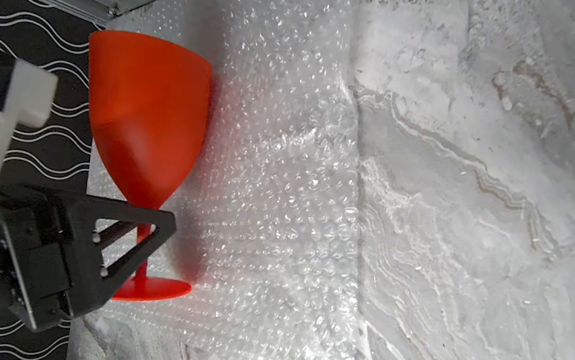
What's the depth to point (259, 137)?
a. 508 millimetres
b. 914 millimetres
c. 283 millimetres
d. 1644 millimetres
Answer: c
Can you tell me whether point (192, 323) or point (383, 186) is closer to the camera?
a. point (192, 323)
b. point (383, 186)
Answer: b
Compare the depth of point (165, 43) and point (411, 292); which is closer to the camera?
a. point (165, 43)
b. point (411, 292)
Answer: b
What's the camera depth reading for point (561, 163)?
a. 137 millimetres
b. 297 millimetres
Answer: a
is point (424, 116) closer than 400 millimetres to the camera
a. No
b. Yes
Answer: b
